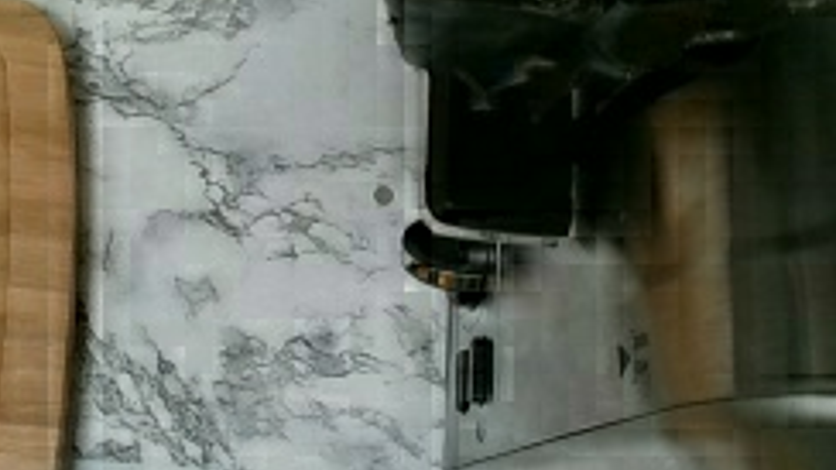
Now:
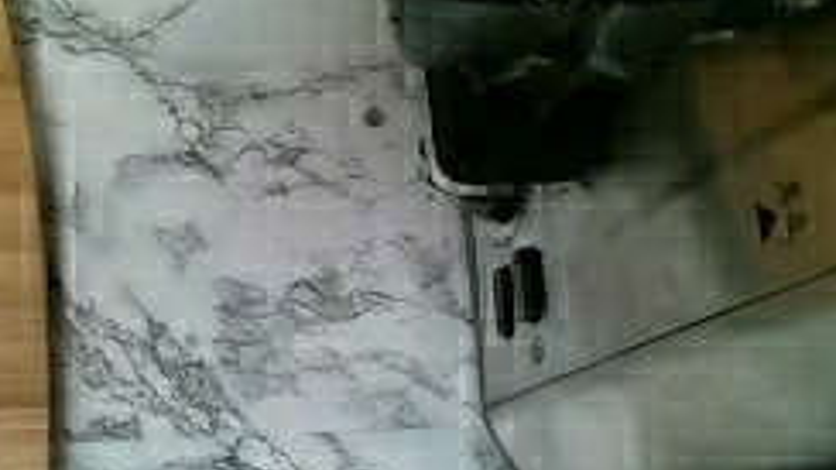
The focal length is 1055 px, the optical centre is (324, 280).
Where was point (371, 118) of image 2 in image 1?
[381, 196]
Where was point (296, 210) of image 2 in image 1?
[302, 273]
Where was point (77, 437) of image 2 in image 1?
[84, 455]
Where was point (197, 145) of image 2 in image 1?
[221, 207]
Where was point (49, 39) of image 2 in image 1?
[103, 101]
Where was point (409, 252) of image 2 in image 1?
[400, 320]
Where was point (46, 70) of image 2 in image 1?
[97, 128]
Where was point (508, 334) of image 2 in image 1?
[463, 410]
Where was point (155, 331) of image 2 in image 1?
[164, 368]
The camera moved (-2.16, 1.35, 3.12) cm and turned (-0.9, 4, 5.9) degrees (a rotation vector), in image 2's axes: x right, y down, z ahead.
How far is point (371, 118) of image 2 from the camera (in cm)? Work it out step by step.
Match in image 1: (381, 196)
Lens distortion: small
With the camera's turn undone = (381, 196) rotated by (0.9, -4, -5.9) degrees = (298, 178)
Shift in x = 298 − 371 = -73 px
Pixels from centre = 298 − 324 = -26 px
Depth = (focal length × move right − pixels from centre × move ahead) ÷ shift = (1055 × (-2.16) − (-26) × 3.12) ÷ (-73) = (-2278.8 − (-81.12)) ÷ (-73) = -2197.68 ÷ (-73) = 30.1 cm
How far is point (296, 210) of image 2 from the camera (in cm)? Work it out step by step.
Match in image 1: (302, 273)
Lens distortion: small
With the camera's turn undone = (302, 273) rotated by (0.9, -4, -5.9) degrees = (227, 262)
Shift in x = 227 − 296 = -69 px
Pixels from centre = 227 − 324 = -97 px
Depth = (focal length × move right − pixels from centre × move ahead) ÷ shift = (1055 × (-2.16) − (-97) × 3.12) ÷ (-69) = (-2278.8 − (-302.64)) ÷ (-69) = -1976.16 ÷ (-69) = 28.6 cm
